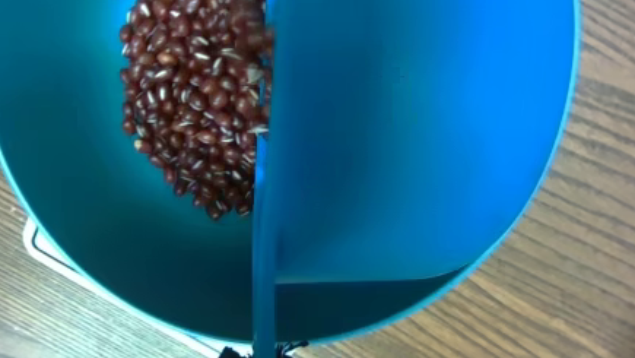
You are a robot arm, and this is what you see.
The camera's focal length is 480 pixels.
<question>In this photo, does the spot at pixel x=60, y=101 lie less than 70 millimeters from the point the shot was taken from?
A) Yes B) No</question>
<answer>B</answer>
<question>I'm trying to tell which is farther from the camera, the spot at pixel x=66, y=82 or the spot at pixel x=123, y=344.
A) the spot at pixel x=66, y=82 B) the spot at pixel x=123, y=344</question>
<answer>B</answer>
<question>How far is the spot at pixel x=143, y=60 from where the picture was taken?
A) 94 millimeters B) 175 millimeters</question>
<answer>B</answer>
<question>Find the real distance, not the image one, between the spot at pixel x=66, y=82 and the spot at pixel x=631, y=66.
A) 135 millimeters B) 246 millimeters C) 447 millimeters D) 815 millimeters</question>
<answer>B</answer>
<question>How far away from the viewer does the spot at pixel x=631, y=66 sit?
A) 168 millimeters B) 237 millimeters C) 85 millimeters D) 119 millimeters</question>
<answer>B</answer>
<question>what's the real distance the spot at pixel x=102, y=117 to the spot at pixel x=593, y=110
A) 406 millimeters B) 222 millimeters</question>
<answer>B</answer>
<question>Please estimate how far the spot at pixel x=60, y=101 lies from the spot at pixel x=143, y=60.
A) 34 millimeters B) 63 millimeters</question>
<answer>A</answer>
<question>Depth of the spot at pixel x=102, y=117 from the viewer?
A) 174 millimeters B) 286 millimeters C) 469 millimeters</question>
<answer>A</answer>
